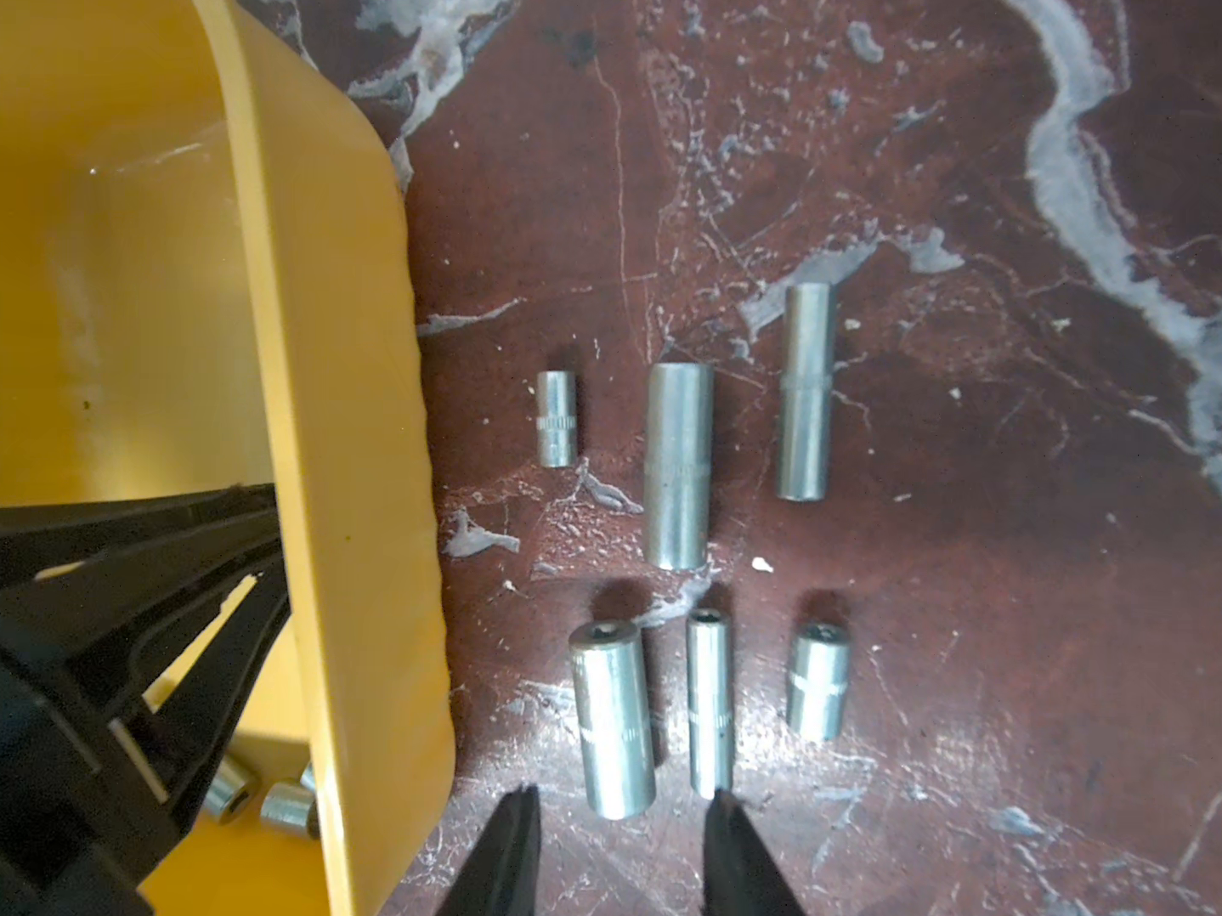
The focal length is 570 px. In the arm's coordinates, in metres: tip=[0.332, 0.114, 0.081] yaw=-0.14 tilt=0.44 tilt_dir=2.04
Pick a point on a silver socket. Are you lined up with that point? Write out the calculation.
Silver socket: at (608, 656)
Going straight down, the gripper lands at: (680, 667)
Offset right in the picture ≈ -0.018 m
Offset up in the picture ≈ 0.006 m
Picture right, in the arm's axes = (cos(yaw), sin(yaw)) = (cos(-0.14), sin(-0.14)) = (0.990, -0.140)
Picture up, in the arm's axes = (-sin(yaw), cos(yaw)) = (0.140, 0.990)
Move = offset right · picture right + offset up · picture up = -0.018 · (0.990, -0.140) + 0.006 · (0.140, 0.990) = (-0.017, 0.008) m
New position = tip + move = (0.332, 0.114) + (-0.017, 0.008) = (0.315, 0.122) m
Length of the move = √((-0.017)² + 0.008²) = 0.019 m
Lined up (within 0.02 m)? 0.019 < 0.02, so yes
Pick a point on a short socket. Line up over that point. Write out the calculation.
Short socket: at (557, 387)
Going straight down, the gripper lands at: (680, 667)
Offset right in the picture ≈ -0.033 m
Offset up in the picture ≈ 0.071 m
Picture right, in the arm's axes = (cos(yaw), sin(yaw)) = (cos(-0.14), sin(-0.14)) = (0.990, -0.140)
Picture up, in the arm's axes = (-sin(yaw), cos(yaw)) = (0.140, 0.990)
Move = offset right · picture right + offset up · picture up = -0.033 · (0.990, -0.140) + 0.071 · (0.140, 0.990) = (-0.023, 0.075) m
New position = tip + move = (0.332, 0.114) + (-0.023, 0.075) = (0.309, 0.189) m
Length of the move = √((-0.023)² + 0.075²) = 0.078 m
Lined up to begin with (within 0.02 m)? 0.078 ≥ 0.02, so no
